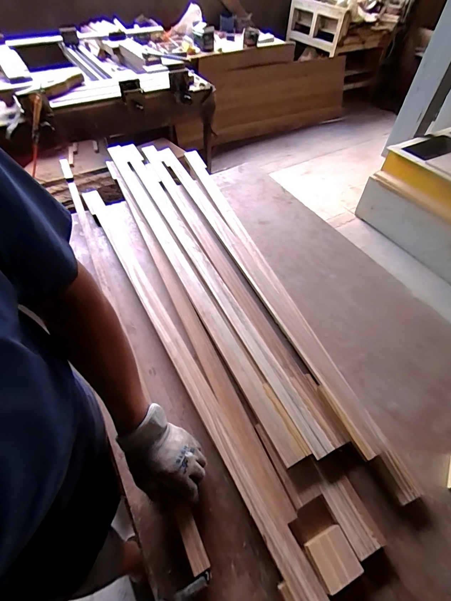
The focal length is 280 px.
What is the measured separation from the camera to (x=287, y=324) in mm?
646

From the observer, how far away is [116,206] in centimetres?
100.6

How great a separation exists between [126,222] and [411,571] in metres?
1.054

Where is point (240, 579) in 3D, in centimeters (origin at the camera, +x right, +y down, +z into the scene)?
(2.2, 42.3, 42.9)

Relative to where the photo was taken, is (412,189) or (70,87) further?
(412,189)

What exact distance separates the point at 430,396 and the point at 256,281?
1.494 feet

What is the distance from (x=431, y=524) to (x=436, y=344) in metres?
0.364

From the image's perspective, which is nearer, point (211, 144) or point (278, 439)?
point (278, 439)

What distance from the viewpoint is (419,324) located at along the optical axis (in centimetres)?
69.0

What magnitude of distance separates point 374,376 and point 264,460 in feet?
0.985

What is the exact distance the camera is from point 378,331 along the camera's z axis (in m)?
0.676

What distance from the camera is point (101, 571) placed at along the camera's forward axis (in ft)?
2.055

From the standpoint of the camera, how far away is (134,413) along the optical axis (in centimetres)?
43.2

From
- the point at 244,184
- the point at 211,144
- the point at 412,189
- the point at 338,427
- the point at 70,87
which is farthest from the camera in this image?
the point at 211,144

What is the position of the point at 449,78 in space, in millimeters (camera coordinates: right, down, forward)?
(1550, -1543, 1968)

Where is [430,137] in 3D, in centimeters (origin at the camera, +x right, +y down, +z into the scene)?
(146.0, -116.1, 202.1)

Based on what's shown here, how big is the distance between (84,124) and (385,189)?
195.9cm

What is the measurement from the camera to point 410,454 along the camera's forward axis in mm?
534

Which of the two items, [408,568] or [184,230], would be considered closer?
[408,568]

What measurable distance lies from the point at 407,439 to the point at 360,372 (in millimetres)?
146

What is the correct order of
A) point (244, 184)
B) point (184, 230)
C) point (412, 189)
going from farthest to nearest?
point (412, 189), point (244, 184), point (184, 230)

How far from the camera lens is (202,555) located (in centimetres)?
40.7

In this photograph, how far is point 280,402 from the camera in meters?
0.546
